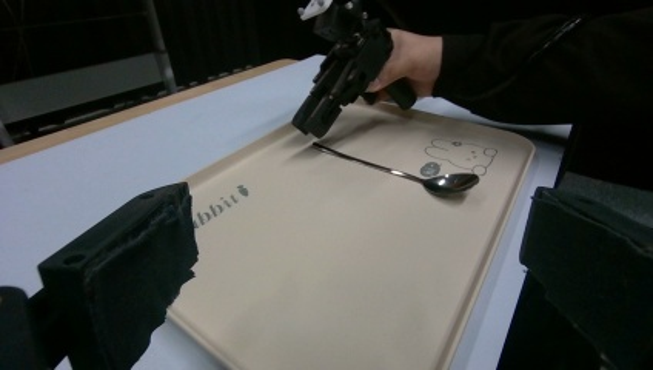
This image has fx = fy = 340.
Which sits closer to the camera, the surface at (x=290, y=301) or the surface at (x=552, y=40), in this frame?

The surface at (x=290, y=301).

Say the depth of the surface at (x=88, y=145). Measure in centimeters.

40.5 cm.

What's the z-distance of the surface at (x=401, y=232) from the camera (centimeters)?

27.2 cm.

